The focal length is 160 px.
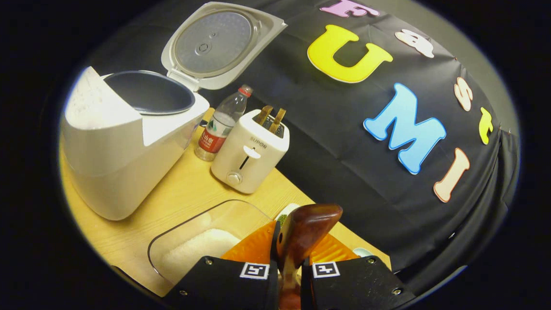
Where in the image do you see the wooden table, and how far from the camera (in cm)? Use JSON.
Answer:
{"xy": [185, 195], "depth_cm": 24.3}

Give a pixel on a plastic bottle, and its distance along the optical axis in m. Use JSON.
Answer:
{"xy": [220, 122], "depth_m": 0.303}

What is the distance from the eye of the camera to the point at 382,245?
0.519 meters

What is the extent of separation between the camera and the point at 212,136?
31.4 centimetres

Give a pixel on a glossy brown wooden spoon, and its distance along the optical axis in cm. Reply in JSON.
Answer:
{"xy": [309, 222], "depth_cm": 6.4}

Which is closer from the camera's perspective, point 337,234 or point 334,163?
point 337,234

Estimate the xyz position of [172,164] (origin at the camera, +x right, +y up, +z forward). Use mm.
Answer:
(-185, -17, 233)

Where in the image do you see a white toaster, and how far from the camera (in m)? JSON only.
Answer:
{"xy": [246, 154], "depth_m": 0.285}

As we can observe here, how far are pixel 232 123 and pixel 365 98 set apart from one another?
1.649 ft

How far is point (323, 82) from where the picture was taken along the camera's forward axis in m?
0.527

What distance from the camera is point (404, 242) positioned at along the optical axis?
1.538ft

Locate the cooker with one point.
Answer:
(123, 150)

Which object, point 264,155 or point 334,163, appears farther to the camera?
point 334,163

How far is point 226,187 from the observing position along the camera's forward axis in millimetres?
330

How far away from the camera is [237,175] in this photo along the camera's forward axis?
31.2cm

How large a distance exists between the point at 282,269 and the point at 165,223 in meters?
0.198

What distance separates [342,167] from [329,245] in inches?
21.00

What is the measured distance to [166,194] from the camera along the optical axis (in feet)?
0.708

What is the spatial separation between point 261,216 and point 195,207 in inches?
5.69

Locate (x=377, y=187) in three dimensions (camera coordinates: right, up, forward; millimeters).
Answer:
(415, -154, 530)

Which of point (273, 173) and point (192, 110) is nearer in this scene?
point (192, 110)

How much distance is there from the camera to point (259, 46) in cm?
22.1
